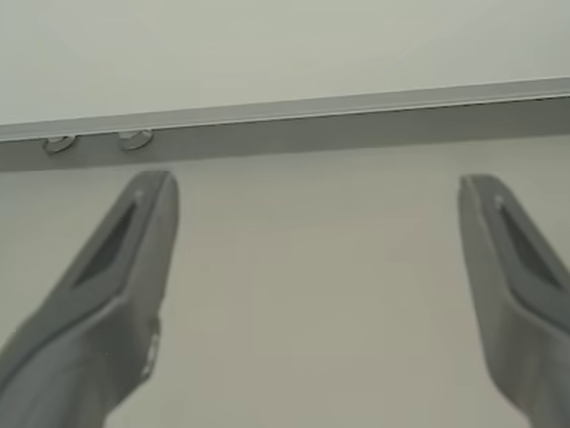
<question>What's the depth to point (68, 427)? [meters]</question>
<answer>Roughly 0.076 m from the viewpoint.</answer>
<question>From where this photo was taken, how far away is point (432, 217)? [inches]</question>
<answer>Somewhere near 24.0 in.</answer>
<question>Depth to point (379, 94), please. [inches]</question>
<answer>Depth: 24.3 in.</answer>
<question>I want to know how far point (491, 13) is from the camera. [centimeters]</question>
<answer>About 54.5 cm from the camera.</answer>
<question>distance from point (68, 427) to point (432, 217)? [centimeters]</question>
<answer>About 55.6 cm.</answer>
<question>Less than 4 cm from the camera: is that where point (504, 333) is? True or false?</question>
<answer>False.</answer>
